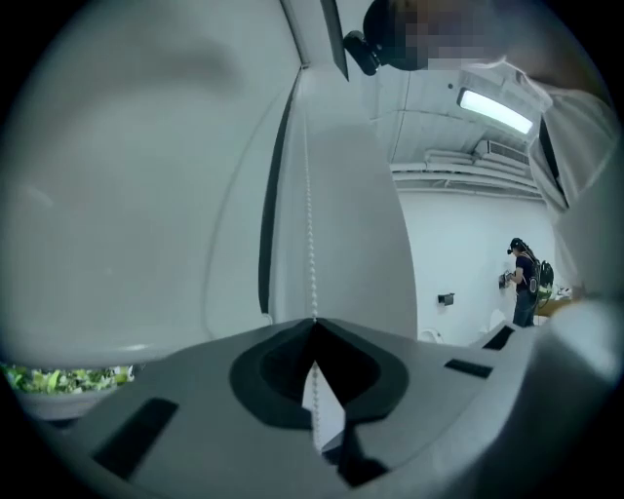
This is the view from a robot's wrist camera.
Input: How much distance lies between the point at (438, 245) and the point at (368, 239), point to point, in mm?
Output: Approx. 2055 millimetres
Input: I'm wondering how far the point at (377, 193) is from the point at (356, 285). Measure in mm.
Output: Approx. 163 millimetres
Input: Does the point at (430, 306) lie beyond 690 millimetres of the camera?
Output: Yes
